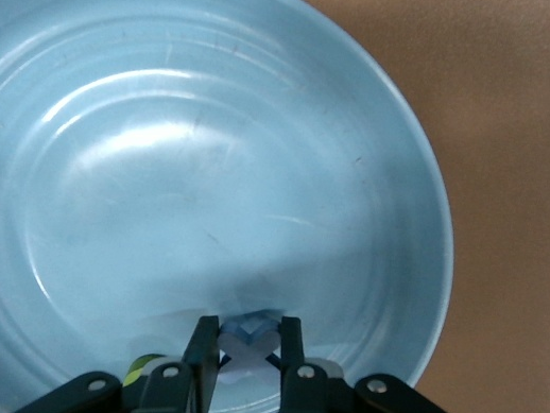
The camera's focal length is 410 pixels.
Which one is closer to the lens, point (98, 357) or point (394, 295), in this image?
Answer: Point (394, 295), by the look of it.
What distance separates point (100, 367) from the camera?
Answer: Point (100, 367) sits about 7.0 in away.
Which is closer to the camera if you compare point (196, 28) and point (259, 340)?
Answer: The closer one is point (196, 28).
Which sits in front relative to the camera, the pale blue letter at (250, 337) or point (265, 73)?
Answer: Point (265, 73) is closest.
what depth is point (454, 377) at
Answer: Roughly 6.9 in from the viewpoint.
I'm wondering how far the pale blue letter at (250, 337) is from point (259, 340).
Answer: About 0.3 in apart.
